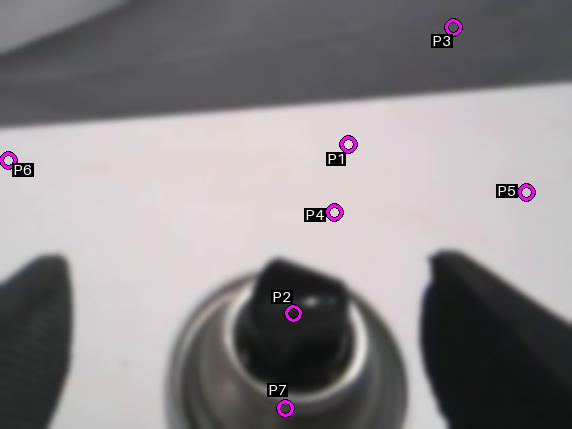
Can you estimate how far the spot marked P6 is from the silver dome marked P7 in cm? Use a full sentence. Between the silver dome marked P7 and the spot marked P6, the distance is 29.4 centimeters.
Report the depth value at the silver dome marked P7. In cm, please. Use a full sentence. The distance between the camera and the silver dome marked P7 comes out to 14.5 centimeters.
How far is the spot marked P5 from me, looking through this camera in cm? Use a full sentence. The spot marked P5 has a depth from the camera of 39.1 centimeters.
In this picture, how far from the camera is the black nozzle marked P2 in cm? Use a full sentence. Along the camera's viewing axis, the black nozzle marked P2 is 14.1 centimeters out.
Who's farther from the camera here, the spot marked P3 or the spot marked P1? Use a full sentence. Between the spot marked P3 and the spot marked P1, the one lying at greater depth is the spot marked P3.
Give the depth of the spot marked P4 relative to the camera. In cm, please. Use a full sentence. From where the picture was taken, the spot marked P4 is about 37.1 centimeters away.
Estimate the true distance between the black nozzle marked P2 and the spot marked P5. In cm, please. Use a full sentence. A straight line from the black nozzle marked P2 to the spot marked P5 would be 28.8 centimeters long.
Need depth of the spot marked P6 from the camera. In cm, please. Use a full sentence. The depth of the spot marked P6 is 37.8 centimeters.
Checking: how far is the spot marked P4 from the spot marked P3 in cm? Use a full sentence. Taking depth into account, the spot marked P4 and the spot marked P3 are 49.5 centimeters apart.
